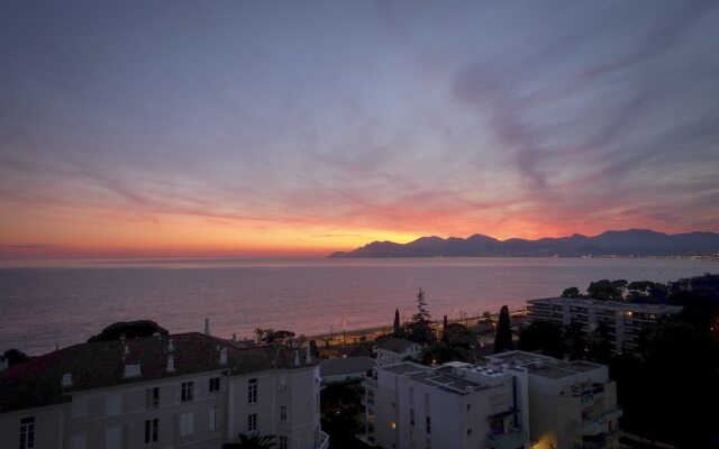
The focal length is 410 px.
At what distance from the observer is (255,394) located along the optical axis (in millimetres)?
26469

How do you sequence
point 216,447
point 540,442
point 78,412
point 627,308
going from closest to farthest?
1. point 78,412
2. point 216,447
3. point 540,442
4. point 627,308

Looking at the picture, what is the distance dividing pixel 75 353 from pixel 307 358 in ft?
44.8

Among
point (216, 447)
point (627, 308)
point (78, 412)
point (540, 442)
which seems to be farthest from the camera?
point (627, 308)

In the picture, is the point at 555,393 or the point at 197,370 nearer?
the point at 197,370

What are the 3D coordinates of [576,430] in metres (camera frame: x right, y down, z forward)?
(15.37, 14.58, 29.03)

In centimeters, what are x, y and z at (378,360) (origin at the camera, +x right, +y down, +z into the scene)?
(262, 1933, 5812)

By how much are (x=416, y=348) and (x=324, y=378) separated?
601 inches

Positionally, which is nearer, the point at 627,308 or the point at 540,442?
the point at 540,442

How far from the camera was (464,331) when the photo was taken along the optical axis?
7944cm

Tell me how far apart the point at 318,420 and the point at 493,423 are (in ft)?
39.7

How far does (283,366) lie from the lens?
27.0 meters

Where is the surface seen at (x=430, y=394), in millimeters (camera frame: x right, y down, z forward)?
(4937, 11778, 28406)

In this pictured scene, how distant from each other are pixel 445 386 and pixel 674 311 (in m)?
61.6

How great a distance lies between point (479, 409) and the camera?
89.4 ft

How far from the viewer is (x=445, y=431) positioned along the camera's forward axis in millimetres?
27250

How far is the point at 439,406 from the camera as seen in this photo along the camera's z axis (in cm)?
2775

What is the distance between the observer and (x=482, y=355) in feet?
206

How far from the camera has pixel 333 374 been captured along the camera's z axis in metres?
52.0

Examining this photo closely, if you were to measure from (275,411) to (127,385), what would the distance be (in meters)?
9.09

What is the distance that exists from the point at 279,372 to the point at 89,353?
11.1 metres

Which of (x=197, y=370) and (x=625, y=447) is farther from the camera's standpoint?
(x=625, y=447)

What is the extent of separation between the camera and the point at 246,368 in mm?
26203
